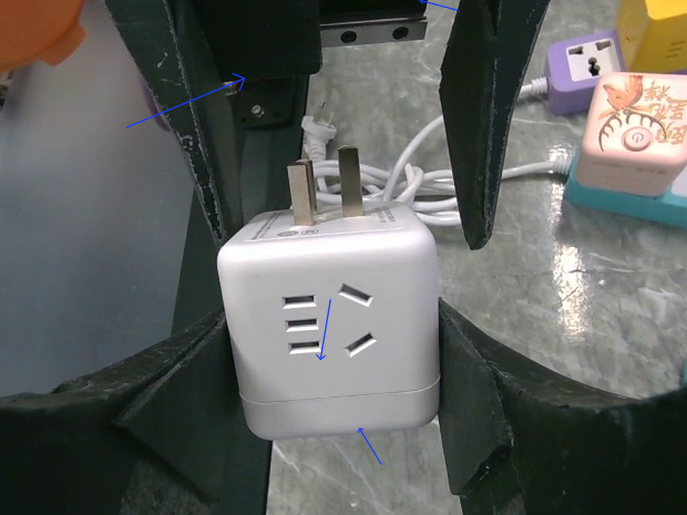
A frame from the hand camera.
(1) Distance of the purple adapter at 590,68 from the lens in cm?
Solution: about 32.8 cm
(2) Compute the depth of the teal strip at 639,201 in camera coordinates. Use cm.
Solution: about 29.1 cm
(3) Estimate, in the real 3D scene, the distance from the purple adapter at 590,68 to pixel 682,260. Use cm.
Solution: about 15.9 cm
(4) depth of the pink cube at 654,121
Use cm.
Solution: about 24.2 cm
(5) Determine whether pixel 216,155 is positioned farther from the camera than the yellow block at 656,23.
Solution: no
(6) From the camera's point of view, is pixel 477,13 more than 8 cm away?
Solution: yes
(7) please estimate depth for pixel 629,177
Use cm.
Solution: about 26.3 cm
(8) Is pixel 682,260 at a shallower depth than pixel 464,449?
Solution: no
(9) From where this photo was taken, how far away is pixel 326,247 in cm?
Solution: about 10.7 cm
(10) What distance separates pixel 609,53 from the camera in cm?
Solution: about 32.5 cm
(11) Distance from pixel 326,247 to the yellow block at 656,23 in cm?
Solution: about 29.6 cm
